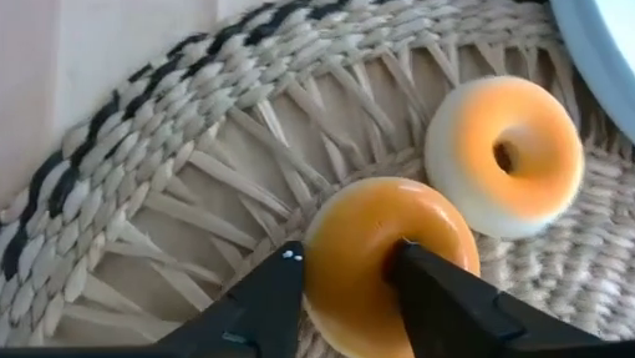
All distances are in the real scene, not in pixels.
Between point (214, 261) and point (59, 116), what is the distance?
0.188 feet

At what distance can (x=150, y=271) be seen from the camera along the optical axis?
0.351ft

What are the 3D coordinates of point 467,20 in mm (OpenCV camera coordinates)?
(52, -54, 141)

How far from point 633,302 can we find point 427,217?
0.10m

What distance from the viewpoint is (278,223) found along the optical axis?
117 millimetres

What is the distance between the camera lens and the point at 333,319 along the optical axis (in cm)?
9.8

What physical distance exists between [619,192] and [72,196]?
0.18 metres

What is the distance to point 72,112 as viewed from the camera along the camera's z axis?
0.363 ft

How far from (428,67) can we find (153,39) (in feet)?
0.28

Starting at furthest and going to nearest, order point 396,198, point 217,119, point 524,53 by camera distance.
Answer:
point 524,53
point 217,119
point 396,198

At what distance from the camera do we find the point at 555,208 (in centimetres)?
10.9

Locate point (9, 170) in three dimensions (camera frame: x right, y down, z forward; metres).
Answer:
(-0.080, -0.002, 0.105)

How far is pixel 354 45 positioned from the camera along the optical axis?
13.2 centimetres

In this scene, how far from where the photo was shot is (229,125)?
119 mm

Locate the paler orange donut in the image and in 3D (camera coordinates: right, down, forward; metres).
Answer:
(506, 156), at (0.054, -0.006, 0.116)

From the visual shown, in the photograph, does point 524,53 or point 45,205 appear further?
point 524,53

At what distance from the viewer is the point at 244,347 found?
56 mm

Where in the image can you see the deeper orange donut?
[377, 265]

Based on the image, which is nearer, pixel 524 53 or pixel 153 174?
pixel 153 174
